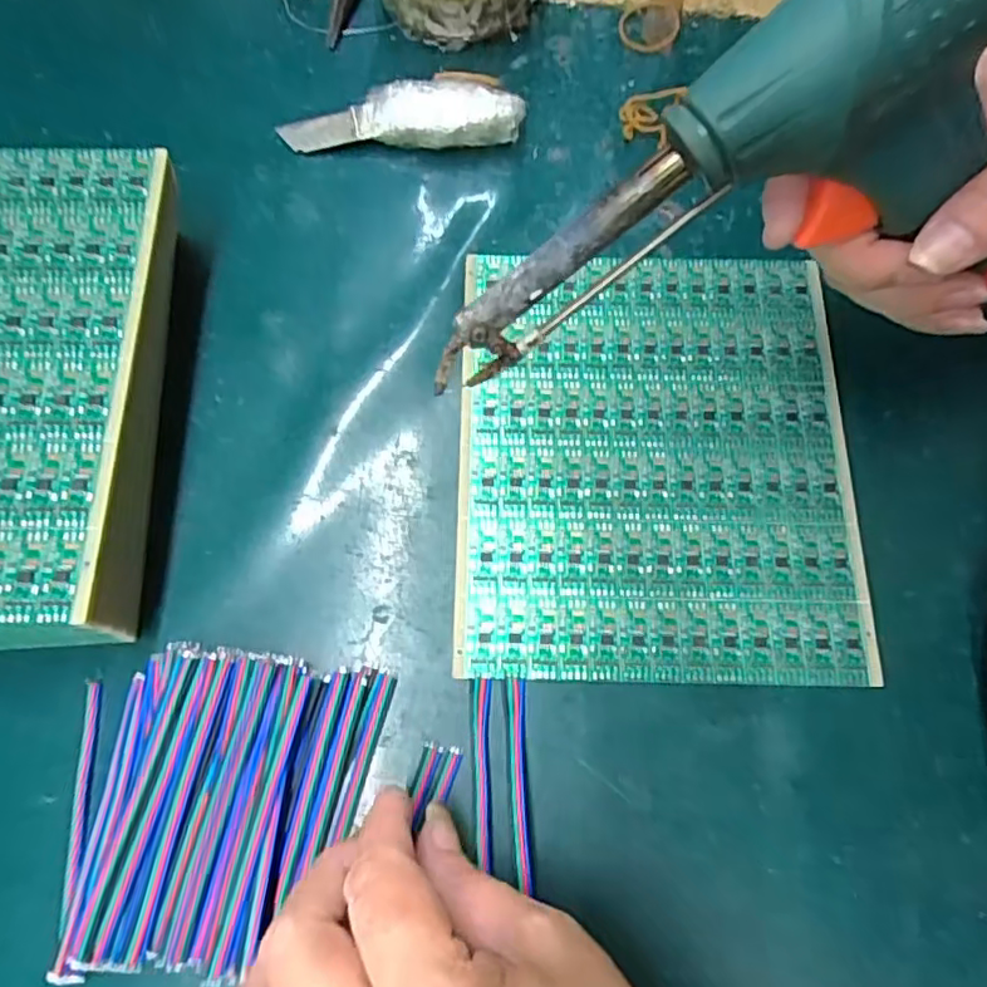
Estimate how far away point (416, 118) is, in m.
0.34
